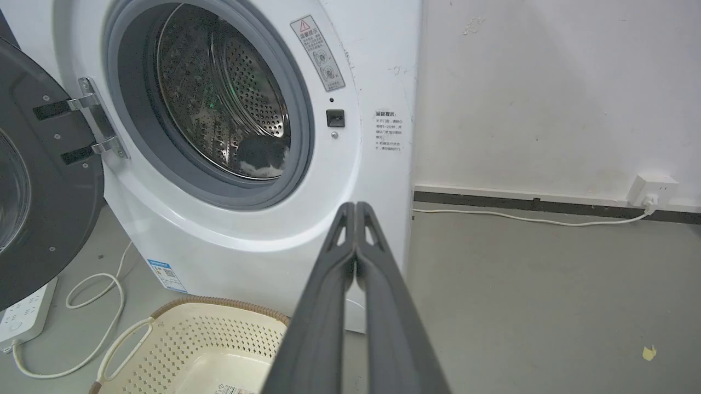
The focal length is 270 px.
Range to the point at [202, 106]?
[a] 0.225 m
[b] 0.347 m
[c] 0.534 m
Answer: [c]
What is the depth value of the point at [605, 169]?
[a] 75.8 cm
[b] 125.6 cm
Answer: [a]
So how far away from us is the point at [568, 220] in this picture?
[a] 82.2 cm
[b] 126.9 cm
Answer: [a]
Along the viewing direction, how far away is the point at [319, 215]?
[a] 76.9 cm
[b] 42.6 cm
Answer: [b]
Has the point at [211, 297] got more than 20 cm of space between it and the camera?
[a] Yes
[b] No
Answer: [a]
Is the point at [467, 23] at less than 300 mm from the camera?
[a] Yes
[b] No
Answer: [b]
